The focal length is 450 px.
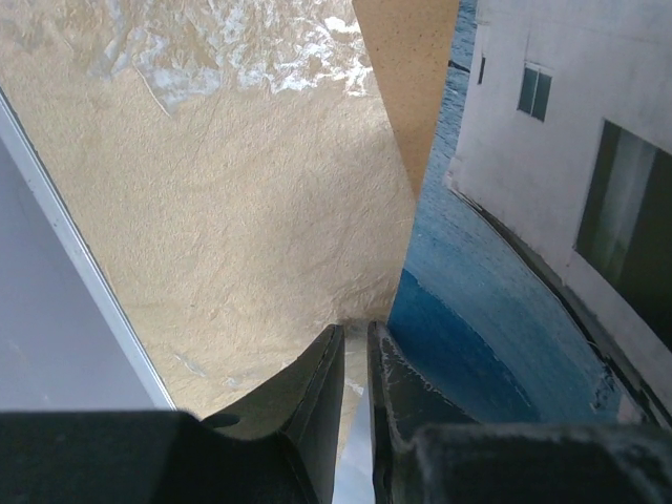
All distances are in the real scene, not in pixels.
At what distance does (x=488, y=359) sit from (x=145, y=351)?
127mm

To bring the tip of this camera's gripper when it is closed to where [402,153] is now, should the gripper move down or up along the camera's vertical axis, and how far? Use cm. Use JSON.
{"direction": "up", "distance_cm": 5.4}

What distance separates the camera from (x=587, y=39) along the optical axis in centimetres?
9.1

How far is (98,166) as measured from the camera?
15.6 centimetres

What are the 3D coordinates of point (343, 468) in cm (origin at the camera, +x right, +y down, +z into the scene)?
(0.3, 8.5, 17.7)

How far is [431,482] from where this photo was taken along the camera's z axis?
0.03 m

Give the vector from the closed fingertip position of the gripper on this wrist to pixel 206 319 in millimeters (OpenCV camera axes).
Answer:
(-53, -2, 18)

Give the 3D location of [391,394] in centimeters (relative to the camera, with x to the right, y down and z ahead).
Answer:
(1.1, 2.7, 8.5)

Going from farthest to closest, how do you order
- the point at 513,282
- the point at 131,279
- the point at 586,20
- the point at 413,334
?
1. the point at 131,279
2. the point at 413,334
3. the point at 513,282
4. the point at 586,20

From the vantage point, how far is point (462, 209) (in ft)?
0.41

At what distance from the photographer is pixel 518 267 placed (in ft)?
0.39

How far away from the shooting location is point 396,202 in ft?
0.44

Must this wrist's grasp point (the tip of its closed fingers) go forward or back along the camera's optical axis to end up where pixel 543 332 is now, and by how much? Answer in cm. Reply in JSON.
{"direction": "back", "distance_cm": 3.3}

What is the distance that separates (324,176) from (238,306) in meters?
0.06

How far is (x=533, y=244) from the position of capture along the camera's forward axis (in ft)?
0.37

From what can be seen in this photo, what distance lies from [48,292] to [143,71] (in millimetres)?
98

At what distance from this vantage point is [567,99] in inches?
3.81

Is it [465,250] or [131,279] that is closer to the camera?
[465,250]

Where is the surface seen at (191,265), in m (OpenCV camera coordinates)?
(-0.049, 0.005, 0.160)

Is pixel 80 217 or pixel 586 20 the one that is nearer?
pixel 586 20

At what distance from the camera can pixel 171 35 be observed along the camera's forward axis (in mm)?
134

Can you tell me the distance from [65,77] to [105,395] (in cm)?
12.3

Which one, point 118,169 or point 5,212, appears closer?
point 118,169

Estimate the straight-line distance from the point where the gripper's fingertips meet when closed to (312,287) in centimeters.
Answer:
2.1

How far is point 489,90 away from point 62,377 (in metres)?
0.19

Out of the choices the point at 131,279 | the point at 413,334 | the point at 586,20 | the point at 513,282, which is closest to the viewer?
the point at 586,20

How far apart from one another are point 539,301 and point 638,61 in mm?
60
